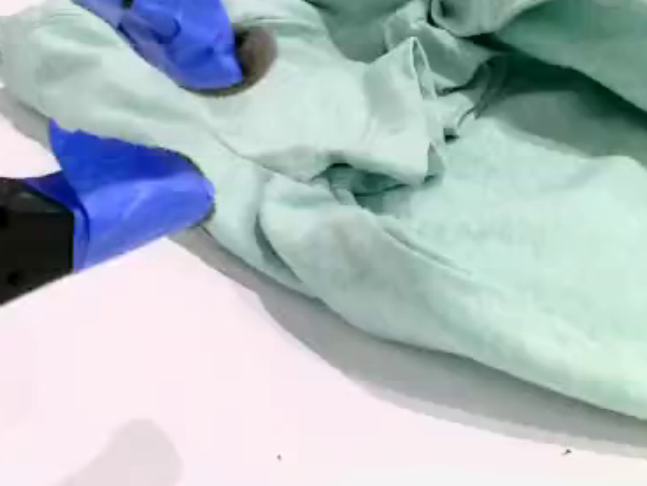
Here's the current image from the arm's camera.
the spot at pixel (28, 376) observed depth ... 15.0 cm
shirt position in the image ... (523, 195)
